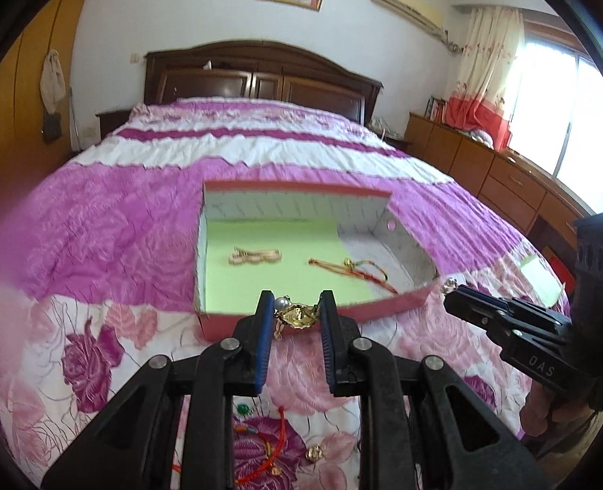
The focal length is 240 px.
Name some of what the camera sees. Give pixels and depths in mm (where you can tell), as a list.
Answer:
- red cord bracelet [348,271]
- pink box [376,305]: 223 mm
- gold bead [314,452]
- pearl [298,317]: 111 mm
- pale pink bracelet [254,257]

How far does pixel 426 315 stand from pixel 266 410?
0.737ft

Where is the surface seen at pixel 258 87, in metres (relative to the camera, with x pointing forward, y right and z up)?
(1.535, -0.327, 1.218)

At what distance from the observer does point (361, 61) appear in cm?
163.2

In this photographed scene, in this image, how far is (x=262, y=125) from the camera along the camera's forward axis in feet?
3.245

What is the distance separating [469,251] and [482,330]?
0.249m

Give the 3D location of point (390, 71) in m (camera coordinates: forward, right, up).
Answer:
(1.727, 0.873, 1.662)

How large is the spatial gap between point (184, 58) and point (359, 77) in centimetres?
150.4

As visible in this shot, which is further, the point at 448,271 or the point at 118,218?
the point at 448,271

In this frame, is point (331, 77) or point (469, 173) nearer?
point (469, 173)

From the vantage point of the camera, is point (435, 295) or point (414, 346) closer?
point (414, 346)

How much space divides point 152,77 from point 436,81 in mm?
2779

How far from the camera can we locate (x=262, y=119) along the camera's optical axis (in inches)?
43.49

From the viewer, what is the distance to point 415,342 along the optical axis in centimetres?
23.2

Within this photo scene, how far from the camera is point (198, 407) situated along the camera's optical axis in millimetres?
47

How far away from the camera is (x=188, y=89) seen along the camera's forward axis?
1370 mm

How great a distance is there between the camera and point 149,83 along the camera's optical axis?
50.05 inches

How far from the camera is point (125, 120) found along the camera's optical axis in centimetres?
117.0
